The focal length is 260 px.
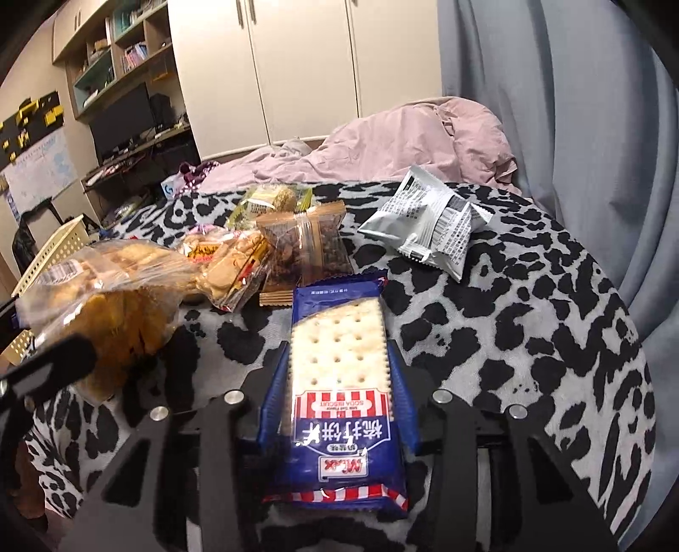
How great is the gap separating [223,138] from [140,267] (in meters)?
1.384

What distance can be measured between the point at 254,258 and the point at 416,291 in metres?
0.109

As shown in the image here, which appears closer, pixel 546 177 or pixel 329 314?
pixel 329 314

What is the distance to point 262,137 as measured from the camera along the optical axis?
1.134 meters

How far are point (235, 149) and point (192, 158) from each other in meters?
0.295

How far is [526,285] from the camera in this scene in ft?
0.509

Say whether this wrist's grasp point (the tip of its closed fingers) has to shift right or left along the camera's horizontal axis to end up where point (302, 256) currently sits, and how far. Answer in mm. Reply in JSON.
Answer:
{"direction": "left", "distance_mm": 24}

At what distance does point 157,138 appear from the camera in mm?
1135

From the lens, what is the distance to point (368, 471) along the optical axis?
7.2 cm

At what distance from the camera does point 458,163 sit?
1.975 feet

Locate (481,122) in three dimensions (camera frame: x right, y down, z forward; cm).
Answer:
(45.9, -51.2, 63.7)

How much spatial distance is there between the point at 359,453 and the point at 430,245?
0.137 meters

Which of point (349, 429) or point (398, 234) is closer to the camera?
point (349, 429)

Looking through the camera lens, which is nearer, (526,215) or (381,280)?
(381,280)

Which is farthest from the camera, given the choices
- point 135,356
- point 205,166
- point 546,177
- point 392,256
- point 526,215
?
point 205,166

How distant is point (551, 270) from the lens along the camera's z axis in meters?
0.162

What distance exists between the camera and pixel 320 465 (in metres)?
0.074

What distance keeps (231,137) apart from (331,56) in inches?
25.80

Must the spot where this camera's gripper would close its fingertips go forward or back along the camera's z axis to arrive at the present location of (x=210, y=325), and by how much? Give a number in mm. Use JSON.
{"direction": "forward", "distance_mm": 28}

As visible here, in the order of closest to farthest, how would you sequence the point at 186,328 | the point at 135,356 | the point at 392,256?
the point at 135,356
the point at 186,328
the point at 392,256

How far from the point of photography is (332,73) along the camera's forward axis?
0.881 meters

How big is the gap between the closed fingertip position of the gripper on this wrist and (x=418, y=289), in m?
0.070

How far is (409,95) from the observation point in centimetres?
91.8

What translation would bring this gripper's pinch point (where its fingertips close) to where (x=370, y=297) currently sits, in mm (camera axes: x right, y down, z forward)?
(15, -28, 3)

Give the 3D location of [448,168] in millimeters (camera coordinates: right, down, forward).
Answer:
(276, -281, 571)

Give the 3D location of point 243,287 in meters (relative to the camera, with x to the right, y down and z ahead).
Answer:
(-0.059, 0.004, 0.155)

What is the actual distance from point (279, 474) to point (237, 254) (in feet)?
0.449
